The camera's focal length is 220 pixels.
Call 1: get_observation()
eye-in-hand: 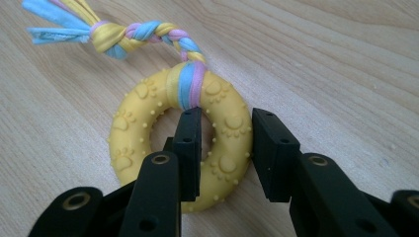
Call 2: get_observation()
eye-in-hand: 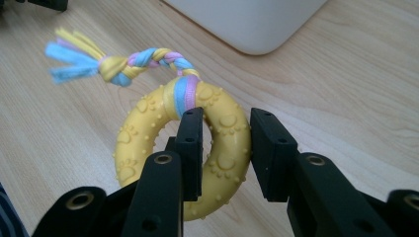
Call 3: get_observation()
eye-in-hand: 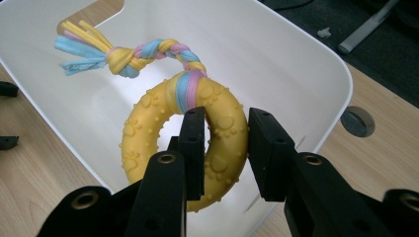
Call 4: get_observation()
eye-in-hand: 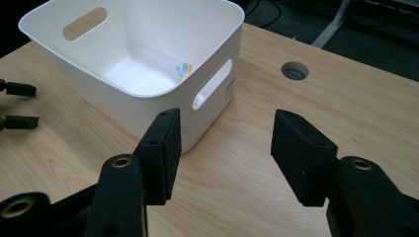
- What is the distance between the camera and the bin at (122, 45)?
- 422 mm or so.
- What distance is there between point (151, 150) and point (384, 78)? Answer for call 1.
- I get 137 mm.
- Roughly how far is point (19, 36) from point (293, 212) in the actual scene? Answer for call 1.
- Roughly 191 mm.
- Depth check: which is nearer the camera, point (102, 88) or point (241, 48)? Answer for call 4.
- Should be point (102, 88).
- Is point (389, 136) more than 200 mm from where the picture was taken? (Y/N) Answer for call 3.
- Y
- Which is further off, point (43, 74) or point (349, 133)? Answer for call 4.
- Farther: point (43, 74)
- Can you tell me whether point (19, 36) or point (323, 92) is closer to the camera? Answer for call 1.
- Point (323, 92), it seems.
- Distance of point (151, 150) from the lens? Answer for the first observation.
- 117 mm from the camera.
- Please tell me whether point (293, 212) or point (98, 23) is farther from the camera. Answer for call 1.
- Point (98, 23), I'd say.
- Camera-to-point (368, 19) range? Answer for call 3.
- It's 1343 mm away.
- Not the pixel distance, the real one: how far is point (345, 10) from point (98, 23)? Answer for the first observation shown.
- roughly 145 mm
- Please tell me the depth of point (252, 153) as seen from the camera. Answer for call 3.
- It's roughly 96 mm from the lens.
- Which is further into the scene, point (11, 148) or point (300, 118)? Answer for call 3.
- Farther: point (11, 148)
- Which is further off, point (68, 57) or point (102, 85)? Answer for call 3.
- It would be point (102, 85).
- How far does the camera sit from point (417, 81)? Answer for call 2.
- About 204 mm.
